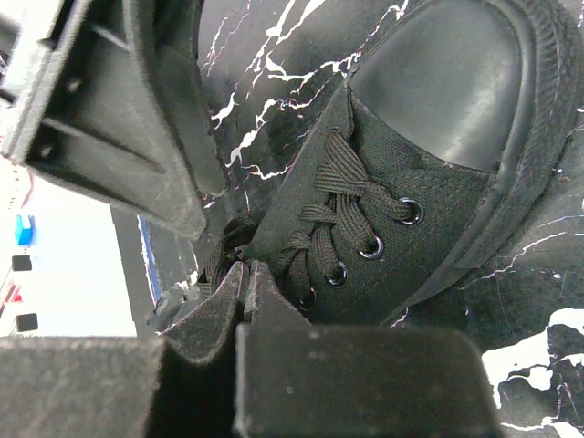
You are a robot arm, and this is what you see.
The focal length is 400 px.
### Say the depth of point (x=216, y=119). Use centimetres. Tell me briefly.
27.8cm or so.

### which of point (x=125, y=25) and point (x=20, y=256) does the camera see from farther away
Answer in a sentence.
It would be point (x=20, y=256).

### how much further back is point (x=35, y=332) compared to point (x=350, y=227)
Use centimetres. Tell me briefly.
Just about 49.9cm.

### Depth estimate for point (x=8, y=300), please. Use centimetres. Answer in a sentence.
That's 74.8cm.

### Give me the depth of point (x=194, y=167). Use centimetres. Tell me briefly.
Roughly 23.2cm from the viewpoint.

